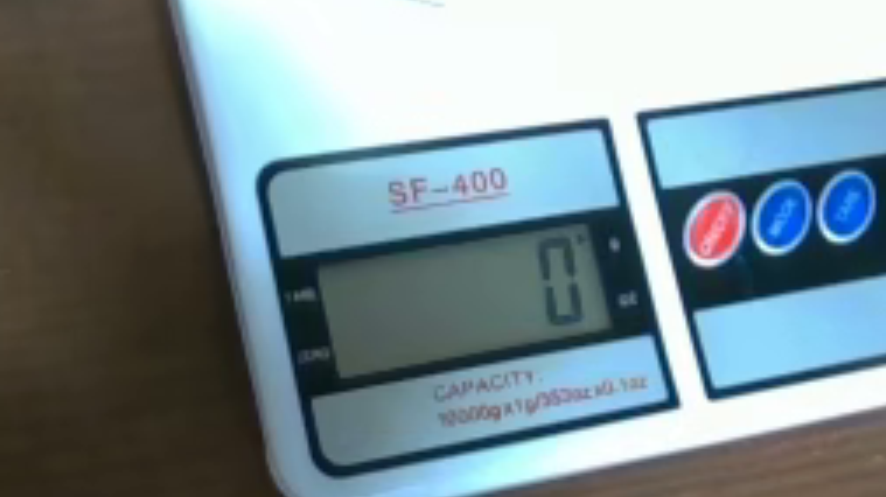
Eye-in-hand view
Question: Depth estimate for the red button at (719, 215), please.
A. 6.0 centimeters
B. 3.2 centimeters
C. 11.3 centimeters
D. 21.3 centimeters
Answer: D. 21.3 centimeters

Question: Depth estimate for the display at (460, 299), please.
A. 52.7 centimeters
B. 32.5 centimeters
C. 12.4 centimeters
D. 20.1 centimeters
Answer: D. 20.1 centimeters

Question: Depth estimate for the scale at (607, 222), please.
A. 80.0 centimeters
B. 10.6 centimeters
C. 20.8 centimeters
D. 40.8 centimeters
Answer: C. 20.8 centimeters

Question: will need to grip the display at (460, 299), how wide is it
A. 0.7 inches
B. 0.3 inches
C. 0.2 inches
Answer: A. 0.7 inches

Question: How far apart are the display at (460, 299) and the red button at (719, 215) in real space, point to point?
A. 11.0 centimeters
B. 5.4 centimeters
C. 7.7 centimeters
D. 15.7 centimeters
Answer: B. 5.4 centimeters

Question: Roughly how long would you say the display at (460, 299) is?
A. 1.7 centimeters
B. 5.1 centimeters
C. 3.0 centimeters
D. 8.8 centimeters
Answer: B. 5.1 centimeters

